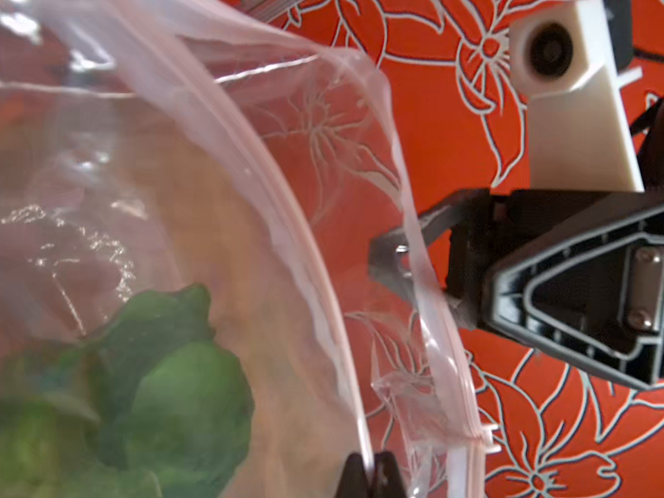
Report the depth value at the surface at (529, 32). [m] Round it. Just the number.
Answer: 0.17
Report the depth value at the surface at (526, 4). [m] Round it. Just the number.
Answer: 0.57
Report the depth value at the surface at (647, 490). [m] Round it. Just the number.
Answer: 0.56
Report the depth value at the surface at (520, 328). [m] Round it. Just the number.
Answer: 0.14
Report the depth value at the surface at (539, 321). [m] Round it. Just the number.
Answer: 0.14
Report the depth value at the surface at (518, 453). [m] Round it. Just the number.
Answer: 0.63
